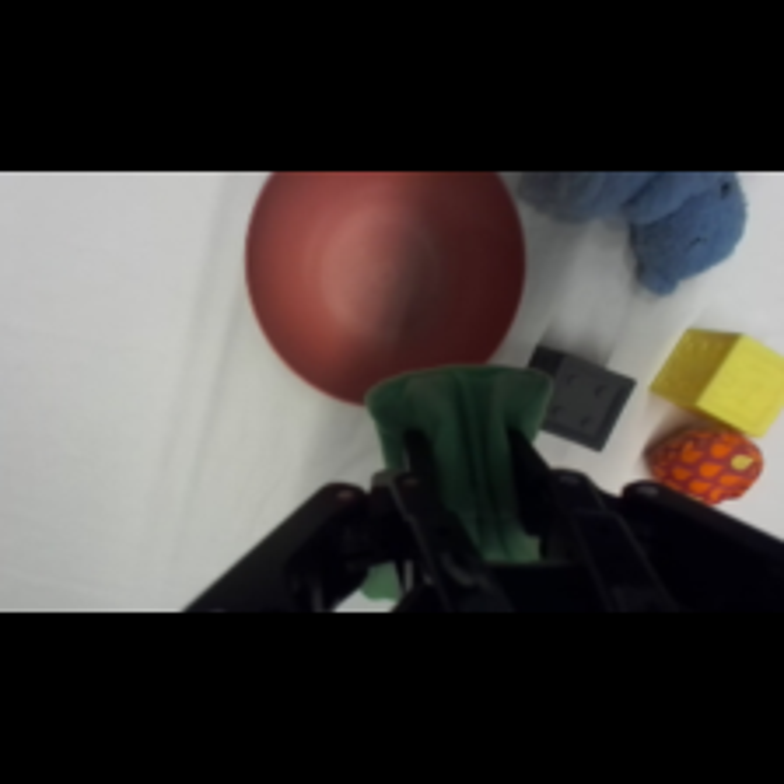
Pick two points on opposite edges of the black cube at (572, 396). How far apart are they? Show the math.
Real span ≈ 5.6 cm
Edge pixels: (557, 435), (587, 361)
Apparent span = √((587 - 557)² + (435 - 361)²) = 80 px
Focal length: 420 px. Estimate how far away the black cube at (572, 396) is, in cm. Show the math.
Depth = focal length · real span / apparent span = 420 · 5.6 / 80 = 29.4 cm
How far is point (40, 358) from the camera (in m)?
0.33
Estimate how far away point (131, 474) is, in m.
0.35
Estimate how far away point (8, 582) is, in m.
0.37
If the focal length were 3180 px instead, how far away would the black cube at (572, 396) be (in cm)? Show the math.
Depth = focal length · real span / apparent span = 3180 · 5.6 / 80 = 222.6 cm
